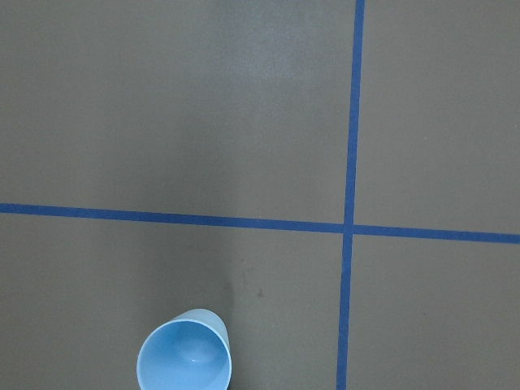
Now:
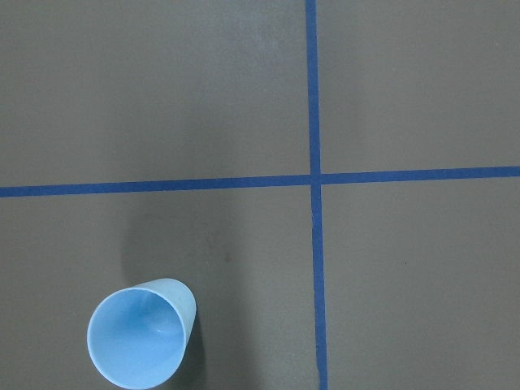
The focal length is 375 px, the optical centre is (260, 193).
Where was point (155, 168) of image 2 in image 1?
[200, 205]
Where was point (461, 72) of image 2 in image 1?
[483, 145]
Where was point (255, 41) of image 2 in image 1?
[304, 98]
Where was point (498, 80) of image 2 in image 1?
[515, 155]
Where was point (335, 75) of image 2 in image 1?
[373, 136]
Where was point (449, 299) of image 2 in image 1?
[461, 350]
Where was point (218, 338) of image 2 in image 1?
[244, 371]
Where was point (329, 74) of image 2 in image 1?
[368, 134]
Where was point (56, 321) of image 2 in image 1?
[88, 343]
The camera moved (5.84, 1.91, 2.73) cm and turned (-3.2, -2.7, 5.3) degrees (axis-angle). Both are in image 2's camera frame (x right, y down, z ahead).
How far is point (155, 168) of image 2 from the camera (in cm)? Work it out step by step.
Same point in image 1: (200, 205)
Lens distortion: small
Corrected for the turn = (200, 205) rotated by (3.2, 2.7, -5.3) degrees = (218, 189)
Disparity in x = 218 - 155 = 63 px
Pixels from centre = 218 - 260 = -42 px
Depth = (focal length · move right - pixels from centre · move ahead) / disparity = (375 · 5.84 - (-42) · 2.73) / 63 = (2190 - (-114.66)) / 63 = 2304.66 / 63 = 36.6 cm
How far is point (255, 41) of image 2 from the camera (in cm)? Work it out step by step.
Same point in image 1: (304, 98)
Lens distortion: small
Corrected for the turn = (304, 98) rotated by (3.2, 2.7, -5.3) degrees = (313, 70)
Disparity in x = 313 - 255 = 58 px
Pixels from centre = 313 - 260 = 53 px
Depth = (focal length · move right - pixels from centre · move ahead) / disparity = (375 · 5.84 - 53 · 2.73) / 58 = (2190 - 144.69) / 58 = 2045.31 / 58 = 35.3 cm
